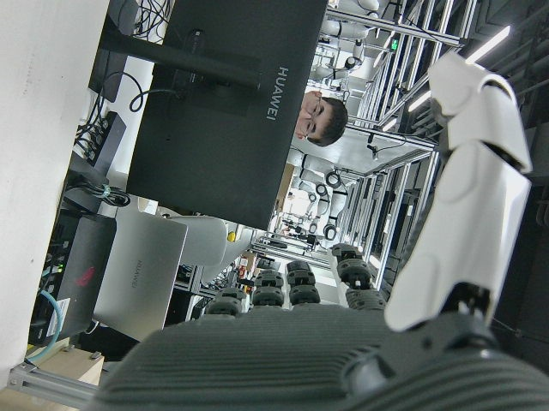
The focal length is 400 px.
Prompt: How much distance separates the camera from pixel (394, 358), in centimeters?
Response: 8.9 cm

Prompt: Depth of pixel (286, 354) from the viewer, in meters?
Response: 0.098 m

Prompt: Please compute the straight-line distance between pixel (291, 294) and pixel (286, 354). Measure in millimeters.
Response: 150 mm

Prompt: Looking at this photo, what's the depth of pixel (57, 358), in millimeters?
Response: 855 mm

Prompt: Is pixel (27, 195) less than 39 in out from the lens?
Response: yep

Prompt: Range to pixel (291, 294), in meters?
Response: 0.247 m

